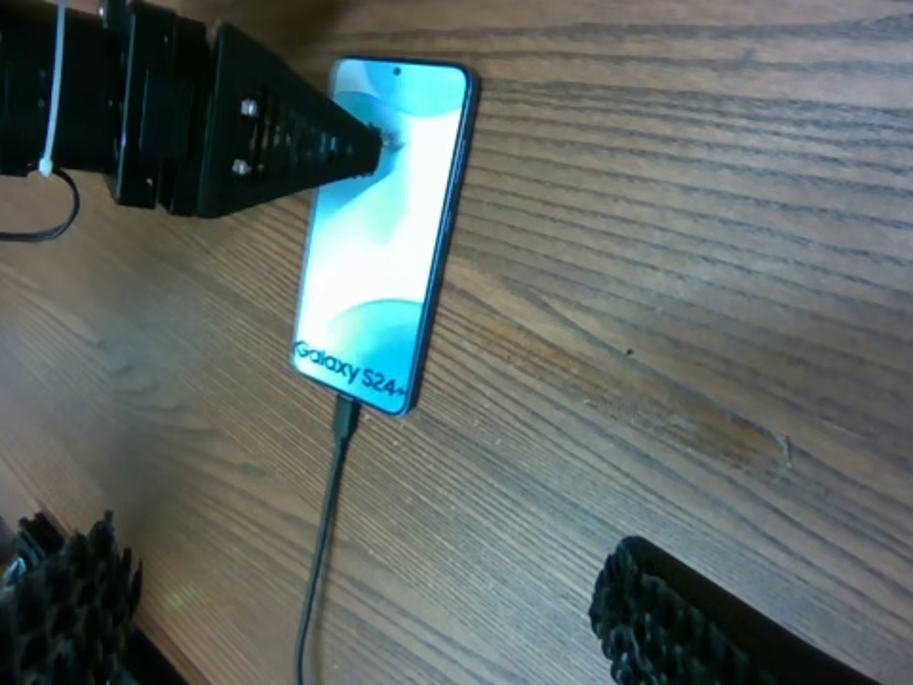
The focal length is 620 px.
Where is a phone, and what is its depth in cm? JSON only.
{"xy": [383, 212], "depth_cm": 28.4}
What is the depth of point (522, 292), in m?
0.256
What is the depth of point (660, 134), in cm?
21.8
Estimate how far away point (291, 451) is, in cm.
34.7
